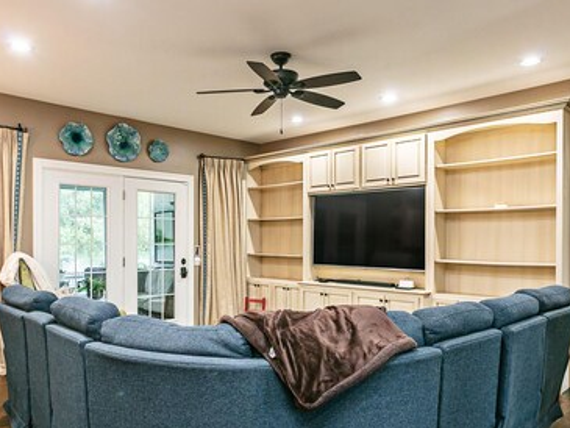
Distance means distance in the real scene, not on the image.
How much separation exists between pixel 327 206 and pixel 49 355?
406 cm

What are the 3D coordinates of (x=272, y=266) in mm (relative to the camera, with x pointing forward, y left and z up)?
(6825, 201, -806)

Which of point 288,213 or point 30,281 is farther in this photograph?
point 288,213

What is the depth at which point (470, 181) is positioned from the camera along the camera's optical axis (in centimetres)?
499

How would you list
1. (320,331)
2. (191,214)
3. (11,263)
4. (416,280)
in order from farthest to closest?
(191,214) > (416,280) > (11,263) > (320,331)

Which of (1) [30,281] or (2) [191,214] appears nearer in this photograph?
(1) [30,281]

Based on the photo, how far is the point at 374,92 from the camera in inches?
185

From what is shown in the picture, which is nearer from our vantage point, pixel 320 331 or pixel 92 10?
pixel 320 331

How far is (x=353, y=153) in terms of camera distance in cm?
558

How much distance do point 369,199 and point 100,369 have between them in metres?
4.07

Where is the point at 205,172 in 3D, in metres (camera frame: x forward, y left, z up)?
(6.23, 1.10, 0.55)

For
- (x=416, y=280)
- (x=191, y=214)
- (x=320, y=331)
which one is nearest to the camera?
(x=320, y=331)

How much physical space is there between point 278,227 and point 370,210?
5.76ft

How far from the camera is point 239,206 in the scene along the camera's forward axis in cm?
663

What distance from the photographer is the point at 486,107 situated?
489 cm

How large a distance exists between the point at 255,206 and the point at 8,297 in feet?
13.8

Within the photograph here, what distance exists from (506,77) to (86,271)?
4.70 meters

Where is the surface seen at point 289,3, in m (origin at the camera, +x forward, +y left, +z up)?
(2.92, -0.02, 1.29)

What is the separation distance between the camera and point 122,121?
5.46m

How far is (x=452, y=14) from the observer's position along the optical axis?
311 centimetres

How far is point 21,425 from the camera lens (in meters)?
2.82

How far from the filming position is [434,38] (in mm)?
3466

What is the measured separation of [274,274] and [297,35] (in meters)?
4.07
